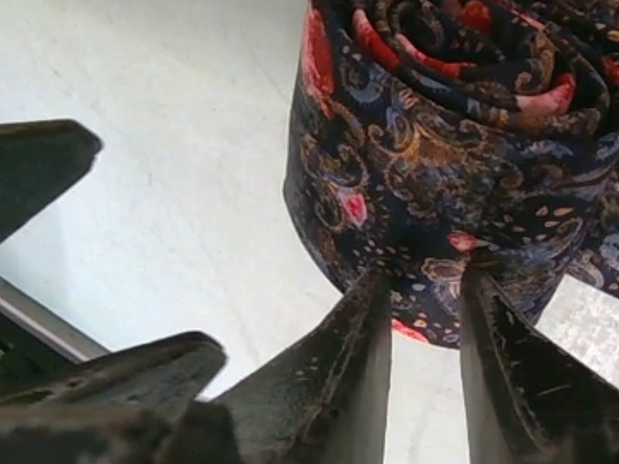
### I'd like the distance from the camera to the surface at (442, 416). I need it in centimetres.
24.2 centimetres

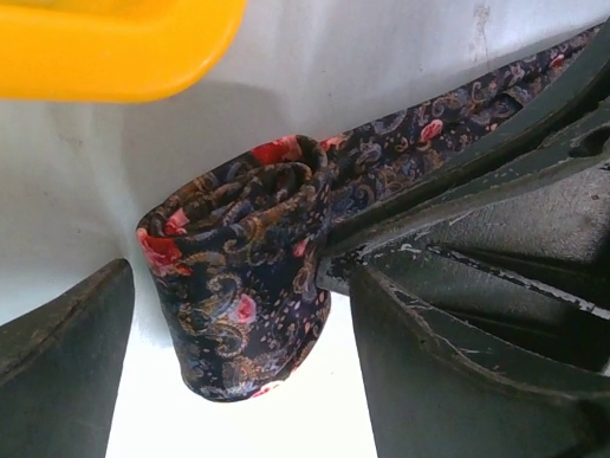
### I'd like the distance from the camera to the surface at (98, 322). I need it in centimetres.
11.8 centimetres

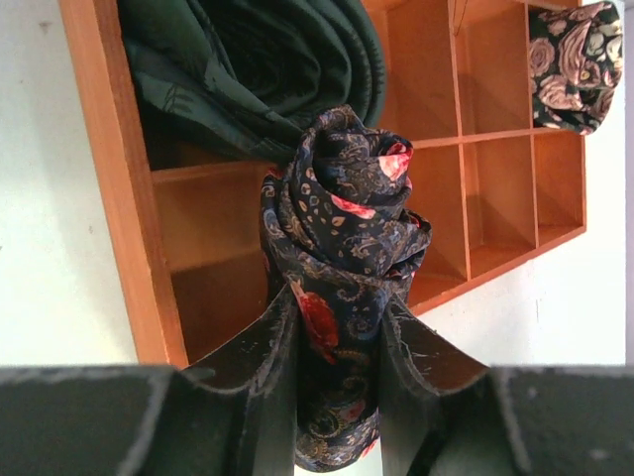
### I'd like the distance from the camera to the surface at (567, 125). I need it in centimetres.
28.9 centimetres

